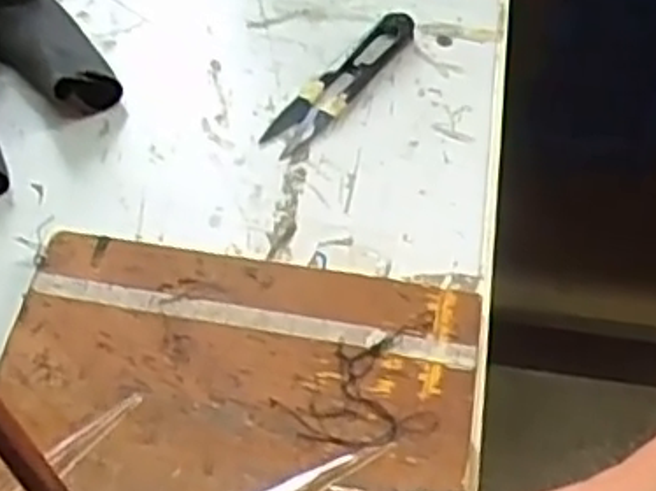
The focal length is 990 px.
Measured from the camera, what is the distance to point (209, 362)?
1.252 ft

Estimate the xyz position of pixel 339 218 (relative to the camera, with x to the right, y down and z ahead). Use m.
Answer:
(0.005, -0.012, 0.434)

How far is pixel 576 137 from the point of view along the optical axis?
1132 mm

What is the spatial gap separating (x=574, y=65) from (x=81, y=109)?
0.693 m

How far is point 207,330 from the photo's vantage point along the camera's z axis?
15.30 inches

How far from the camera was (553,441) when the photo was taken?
46.94 inches

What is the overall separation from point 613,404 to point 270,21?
85.7cm

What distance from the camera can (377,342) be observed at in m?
0.386

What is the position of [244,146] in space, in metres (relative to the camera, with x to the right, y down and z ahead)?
(-0.038, -0.045, 0.457)

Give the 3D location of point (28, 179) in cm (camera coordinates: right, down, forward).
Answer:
(-13.1, -2.9, 44.2)

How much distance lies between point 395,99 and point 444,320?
128 mm

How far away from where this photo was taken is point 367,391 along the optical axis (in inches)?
14.75

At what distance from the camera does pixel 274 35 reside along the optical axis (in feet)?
1.631

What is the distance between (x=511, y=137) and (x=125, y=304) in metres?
0.849

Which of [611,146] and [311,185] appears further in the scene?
[611,146]

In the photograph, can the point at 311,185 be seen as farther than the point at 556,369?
No

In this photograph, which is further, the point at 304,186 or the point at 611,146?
the point at 611,146

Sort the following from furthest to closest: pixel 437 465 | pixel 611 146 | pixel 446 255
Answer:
pixel 611 146 > pixel 446 255 > pixel 437 465

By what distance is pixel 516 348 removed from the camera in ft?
3.880

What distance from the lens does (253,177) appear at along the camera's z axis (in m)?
0.447

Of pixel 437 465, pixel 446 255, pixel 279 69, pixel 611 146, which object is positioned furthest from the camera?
pixel 611 146

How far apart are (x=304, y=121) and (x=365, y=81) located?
0.127 feet

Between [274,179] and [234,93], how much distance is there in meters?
0.055
